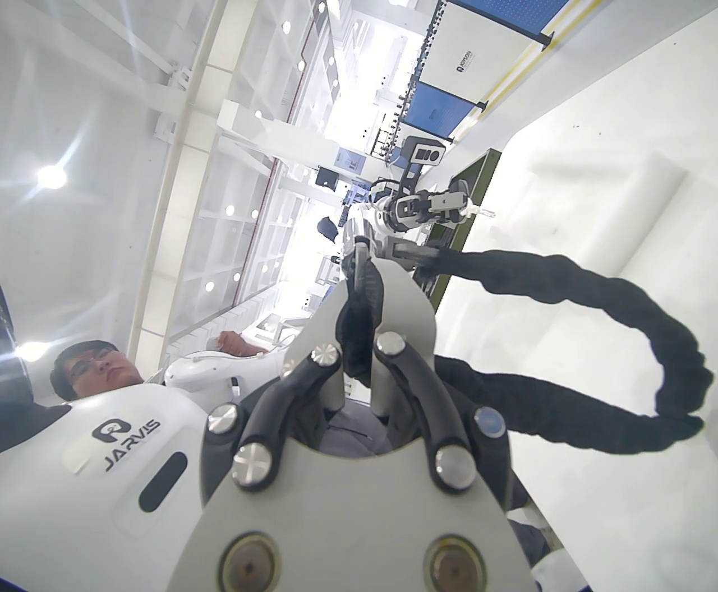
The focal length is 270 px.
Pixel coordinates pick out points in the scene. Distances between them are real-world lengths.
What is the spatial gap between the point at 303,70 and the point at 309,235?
3706mm

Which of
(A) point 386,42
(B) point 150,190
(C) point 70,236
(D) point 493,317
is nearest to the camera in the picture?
(D) point 493,317

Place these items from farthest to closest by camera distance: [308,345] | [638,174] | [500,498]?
[638,174], [308,345], [500,498]

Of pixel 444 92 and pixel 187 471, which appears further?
pixel 444 92

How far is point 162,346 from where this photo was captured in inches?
185.19

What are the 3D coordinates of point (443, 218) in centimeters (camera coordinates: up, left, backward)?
(10.2, -12.9, -41.2)

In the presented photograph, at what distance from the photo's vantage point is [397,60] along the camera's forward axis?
5661 millimetres

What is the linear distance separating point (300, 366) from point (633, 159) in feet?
1.24

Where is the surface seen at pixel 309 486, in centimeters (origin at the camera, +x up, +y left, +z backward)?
(-4.2, 1.0, -5.5)

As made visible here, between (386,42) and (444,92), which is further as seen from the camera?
(386,42)

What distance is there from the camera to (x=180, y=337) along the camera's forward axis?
17.769 feet

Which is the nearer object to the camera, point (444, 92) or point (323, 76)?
point (444, 92)

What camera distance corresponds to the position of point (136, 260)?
4.19 m

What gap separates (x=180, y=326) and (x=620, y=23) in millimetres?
7144

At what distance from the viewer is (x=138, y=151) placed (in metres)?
3.59

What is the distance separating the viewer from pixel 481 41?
8.695 feet

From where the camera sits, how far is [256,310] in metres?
6.92

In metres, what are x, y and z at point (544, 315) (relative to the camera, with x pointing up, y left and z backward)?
(-0.043, -0.261, -0.373)

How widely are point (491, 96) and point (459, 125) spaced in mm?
740

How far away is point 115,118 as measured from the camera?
312.3 centimetres

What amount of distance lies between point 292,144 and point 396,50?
128.83 inches

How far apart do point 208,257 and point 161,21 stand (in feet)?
12.57

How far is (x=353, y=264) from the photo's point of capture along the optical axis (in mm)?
129
